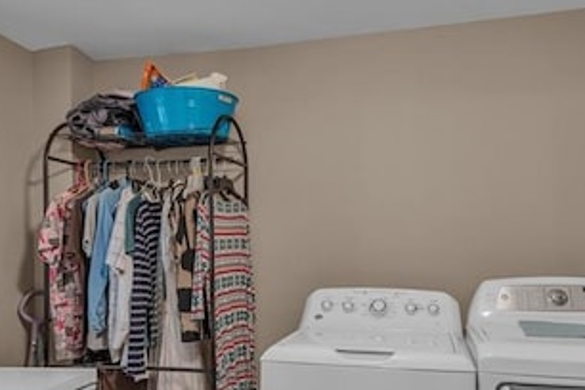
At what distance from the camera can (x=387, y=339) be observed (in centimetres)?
195

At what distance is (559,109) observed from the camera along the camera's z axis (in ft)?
7.80

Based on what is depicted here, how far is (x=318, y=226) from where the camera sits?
262 cm

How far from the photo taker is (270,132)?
2721mm

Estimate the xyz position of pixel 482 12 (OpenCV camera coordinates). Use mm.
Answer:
(834, -785, 2425)

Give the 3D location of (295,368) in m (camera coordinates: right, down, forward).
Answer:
(0.01, 0.58, 1.74)

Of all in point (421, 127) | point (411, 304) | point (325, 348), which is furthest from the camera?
point (421, 127)

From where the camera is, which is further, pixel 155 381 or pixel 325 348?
pixel 155 381

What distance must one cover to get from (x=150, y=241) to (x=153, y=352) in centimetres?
52

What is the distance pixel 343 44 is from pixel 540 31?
2.89 feet

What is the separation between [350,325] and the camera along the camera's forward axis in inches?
84.4

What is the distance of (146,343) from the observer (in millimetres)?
2280

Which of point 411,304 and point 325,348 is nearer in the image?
point 325,348

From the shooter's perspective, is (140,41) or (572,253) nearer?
(572,253)

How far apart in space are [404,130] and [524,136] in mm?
530

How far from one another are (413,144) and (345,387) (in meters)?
1.27

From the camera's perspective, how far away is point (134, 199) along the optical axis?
2387 mm

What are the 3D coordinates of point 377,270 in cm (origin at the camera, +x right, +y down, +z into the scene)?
(41, 36, 252)

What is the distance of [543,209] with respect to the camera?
92.8 inches

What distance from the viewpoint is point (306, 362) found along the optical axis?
5.70 feet

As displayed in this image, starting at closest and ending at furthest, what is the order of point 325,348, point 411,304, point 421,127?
point 325,348 < point 411,304 < point 421,127

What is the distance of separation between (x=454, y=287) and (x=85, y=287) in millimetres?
1658

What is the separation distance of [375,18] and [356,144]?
56cm
